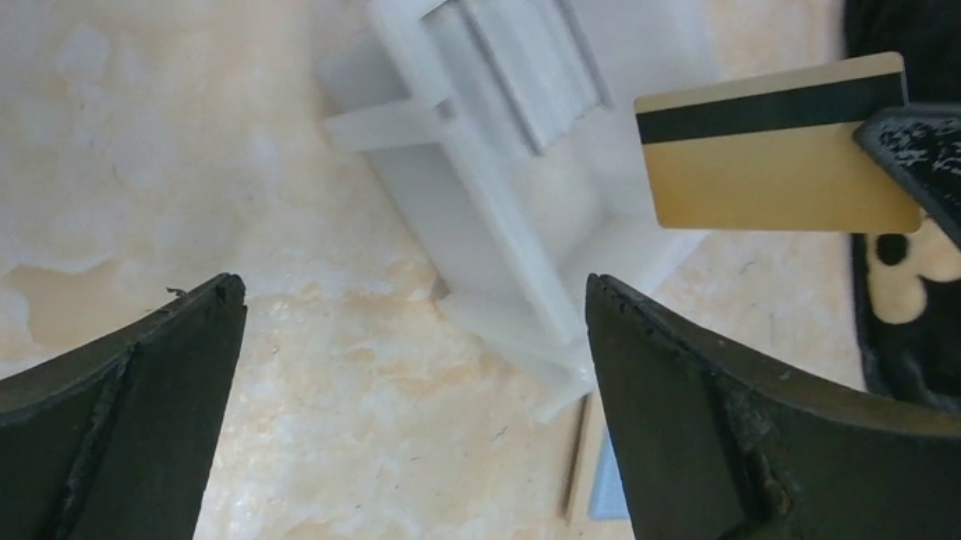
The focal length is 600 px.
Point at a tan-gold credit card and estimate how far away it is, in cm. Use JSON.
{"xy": [758, 166], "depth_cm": 20.3}
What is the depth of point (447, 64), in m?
0.169
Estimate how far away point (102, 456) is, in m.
0.083
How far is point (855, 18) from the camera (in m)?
0.427
